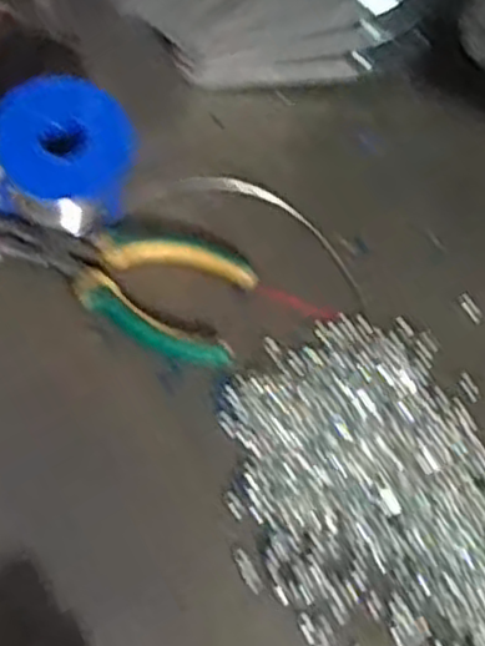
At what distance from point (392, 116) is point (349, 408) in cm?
17.9

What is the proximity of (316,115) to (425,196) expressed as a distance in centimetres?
7.8

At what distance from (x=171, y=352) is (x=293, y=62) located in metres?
0.18

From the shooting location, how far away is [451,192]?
1.708 feet

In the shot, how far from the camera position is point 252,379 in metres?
0.45

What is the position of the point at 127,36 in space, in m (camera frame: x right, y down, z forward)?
(-0.065, -0.163, 0.489)

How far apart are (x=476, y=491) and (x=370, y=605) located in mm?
78

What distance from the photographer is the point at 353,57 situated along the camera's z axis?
1.640ft

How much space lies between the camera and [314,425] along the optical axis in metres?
0.45

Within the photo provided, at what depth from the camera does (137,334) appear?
439mm

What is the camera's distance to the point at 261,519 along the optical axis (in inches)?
16.88

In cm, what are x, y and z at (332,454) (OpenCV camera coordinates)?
(4.2, 6.4, 44.2)

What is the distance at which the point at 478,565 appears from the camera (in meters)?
0.44

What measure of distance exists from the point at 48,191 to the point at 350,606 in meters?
0.24

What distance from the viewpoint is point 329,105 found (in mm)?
510

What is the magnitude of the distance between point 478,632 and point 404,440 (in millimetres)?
92

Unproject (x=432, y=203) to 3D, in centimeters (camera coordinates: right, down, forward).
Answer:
(10.6, -6.9, 51.6)

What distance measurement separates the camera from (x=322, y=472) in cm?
43.9
